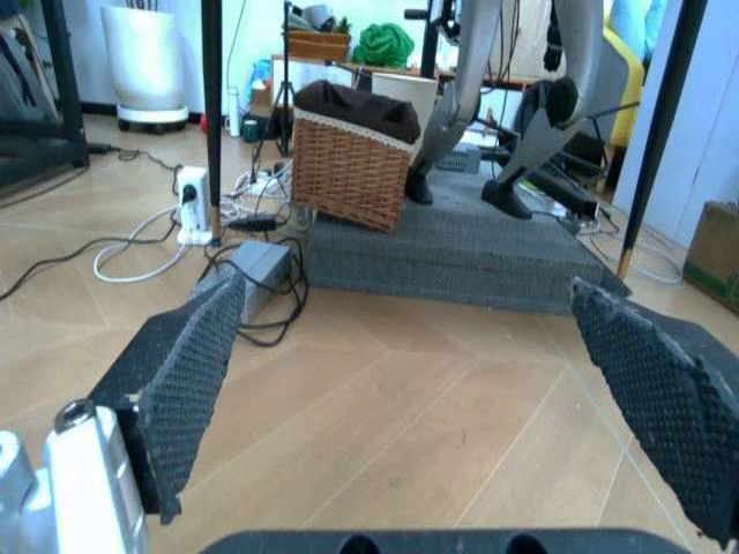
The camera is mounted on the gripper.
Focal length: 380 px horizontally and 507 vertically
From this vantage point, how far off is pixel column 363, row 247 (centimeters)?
Maybe 95.7 cm.
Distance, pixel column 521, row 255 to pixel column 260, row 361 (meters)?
That's roughly 0.668 m.
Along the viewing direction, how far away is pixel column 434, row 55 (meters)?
Roughly 1.782 m from the viewpoint.
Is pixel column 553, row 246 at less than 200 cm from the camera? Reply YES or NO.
YES
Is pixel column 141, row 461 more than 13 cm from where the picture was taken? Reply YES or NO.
NO
